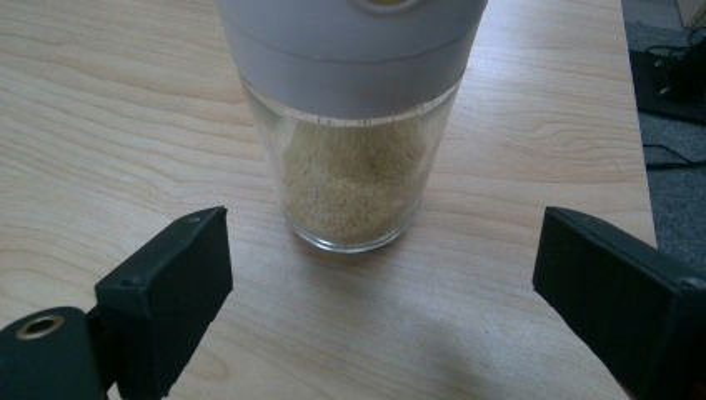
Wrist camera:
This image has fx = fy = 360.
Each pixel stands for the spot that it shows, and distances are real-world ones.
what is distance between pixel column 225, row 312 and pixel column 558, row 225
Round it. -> 0.12 m
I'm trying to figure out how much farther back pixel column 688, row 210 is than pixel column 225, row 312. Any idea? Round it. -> 0.80 m
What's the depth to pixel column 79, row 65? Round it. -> 0.21 m
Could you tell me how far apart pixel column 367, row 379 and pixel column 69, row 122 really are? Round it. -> 0.19 m
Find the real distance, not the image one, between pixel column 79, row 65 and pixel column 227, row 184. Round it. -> 0.13 m
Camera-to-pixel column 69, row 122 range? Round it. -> 0.19 m
